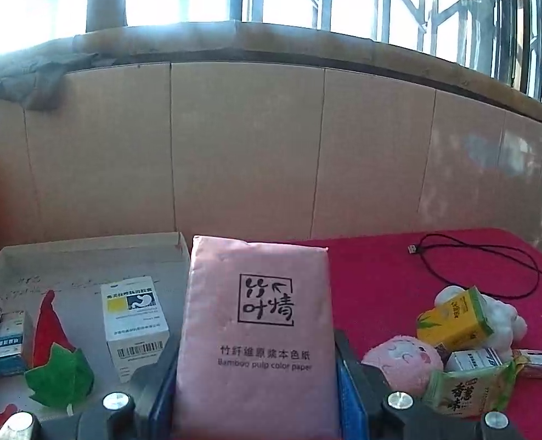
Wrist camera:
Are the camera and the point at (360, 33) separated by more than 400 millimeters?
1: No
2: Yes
2: Yes
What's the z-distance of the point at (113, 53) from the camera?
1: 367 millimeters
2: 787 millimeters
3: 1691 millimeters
1: 367 millimeters
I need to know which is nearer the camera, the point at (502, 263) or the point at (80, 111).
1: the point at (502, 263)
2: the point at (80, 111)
2: the point at (80, 111)
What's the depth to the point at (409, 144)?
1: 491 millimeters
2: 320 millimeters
1: 491 millimeters
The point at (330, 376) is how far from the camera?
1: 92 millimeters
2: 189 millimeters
1: 92 millimeters
